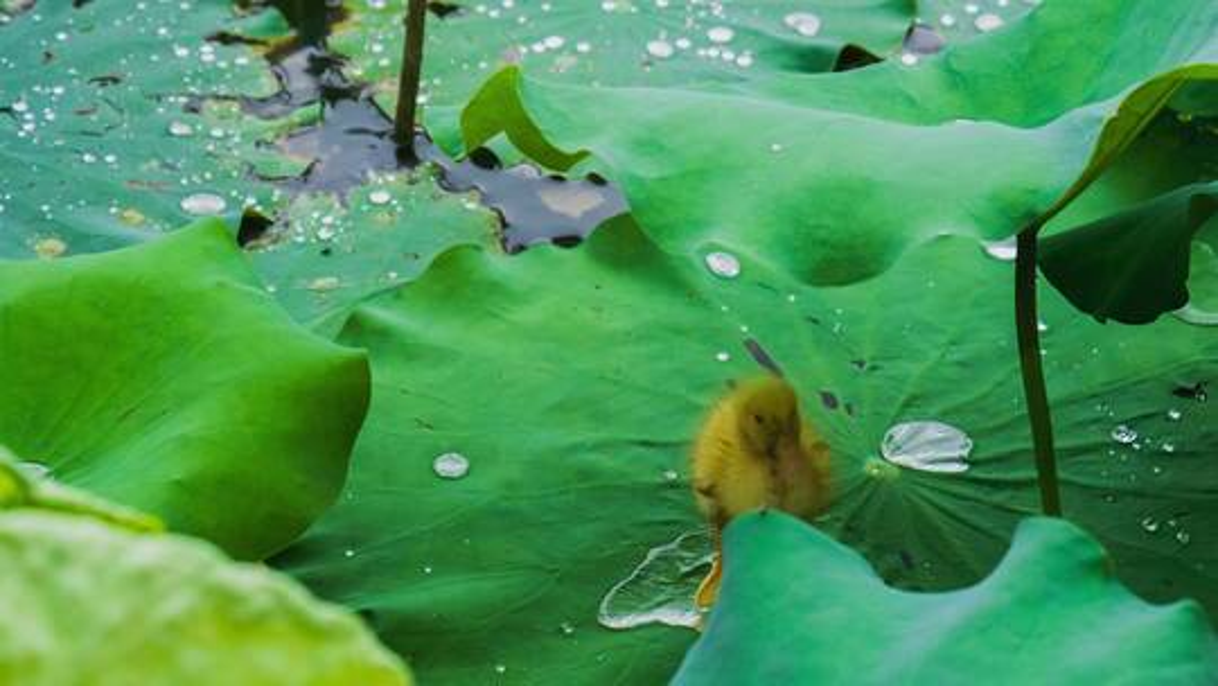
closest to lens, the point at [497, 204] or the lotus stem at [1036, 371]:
The lotus stem at [1036, 371].
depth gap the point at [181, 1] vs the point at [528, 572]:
64 centimetres.
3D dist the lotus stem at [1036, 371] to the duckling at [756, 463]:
17 centimetres.
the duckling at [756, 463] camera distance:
150 centimetres.
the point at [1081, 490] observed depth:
160 centimetres.
